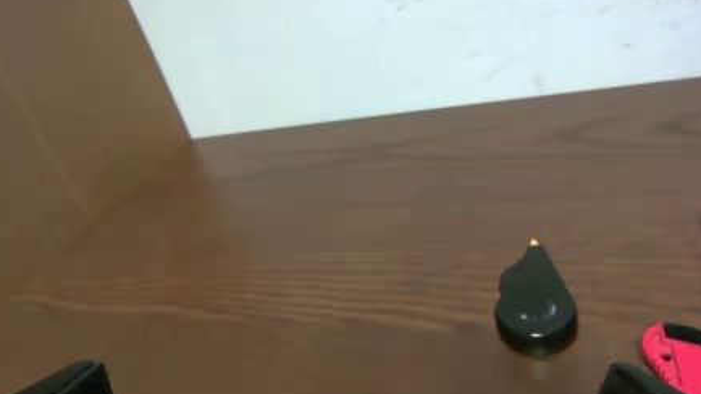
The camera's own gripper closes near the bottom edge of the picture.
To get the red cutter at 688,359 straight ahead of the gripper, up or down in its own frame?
down
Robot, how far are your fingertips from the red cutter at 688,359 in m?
about 0.237 meters
